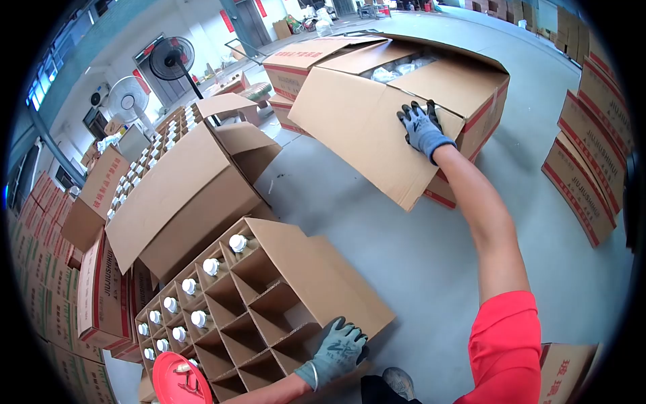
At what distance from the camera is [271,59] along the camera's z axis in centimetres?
107.2

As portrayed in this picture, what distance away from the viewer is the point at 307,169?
1.165m

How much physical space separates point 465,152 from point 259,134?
892mm

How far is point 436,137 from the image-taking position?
1.171ft

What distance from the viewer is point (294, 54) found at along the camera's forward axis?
3.173 feet

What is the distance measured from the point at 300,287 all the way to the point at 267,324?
133 millimetres

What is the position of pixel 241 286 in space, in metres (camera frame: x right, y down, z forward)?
(-0.208, 0.215, 0.468)

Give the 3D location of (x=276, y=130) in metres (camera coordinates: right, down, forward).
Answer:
(-0.387, -0.588, 1.604)

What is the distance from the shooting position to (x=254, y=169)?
3.061 ft

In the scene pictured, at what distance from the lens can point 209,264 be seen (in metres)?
0.504

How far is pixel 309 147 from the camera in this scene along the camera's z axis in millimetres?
1275

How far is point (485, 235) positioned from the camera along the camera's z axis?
7.67 inches

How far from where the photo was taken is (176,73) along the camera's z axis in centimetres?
125.4

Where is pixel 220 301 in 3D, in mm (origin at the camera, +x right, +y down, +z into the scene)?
(-290, 283, 486)

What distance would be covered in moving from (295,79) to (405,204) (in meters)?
0.870

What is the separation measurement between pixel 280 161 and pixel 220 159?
2.587 feet
